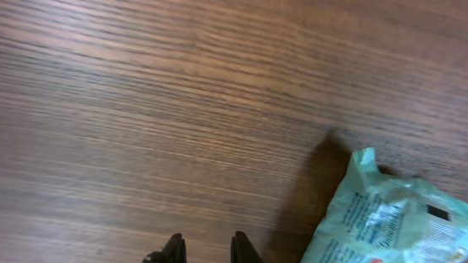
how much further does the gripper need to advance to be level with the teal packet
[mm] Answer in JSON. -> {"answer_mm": 22}
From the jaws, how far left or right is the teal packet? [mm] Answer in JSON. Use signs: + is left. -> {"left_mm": -85}
